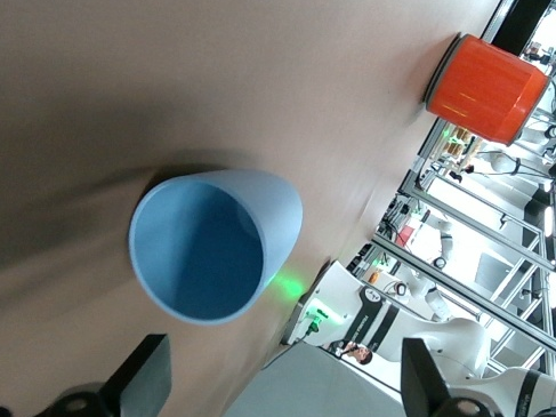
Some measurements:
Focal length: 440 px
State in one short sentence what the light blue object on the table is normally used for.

It is a cup, normally used for holding drinks.

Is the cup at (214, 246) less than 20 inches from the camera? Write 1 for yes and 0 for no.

1

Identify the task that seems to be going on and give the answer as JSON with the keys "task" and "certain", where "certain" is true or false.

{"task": "a robot gripper approaching a cup on a table, perhaps to pick it up", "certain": false}

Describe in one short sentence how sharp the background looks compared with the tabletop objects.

The background is fairly cluttered but reasonably clear, with the tabletop objects also mostly in focus.

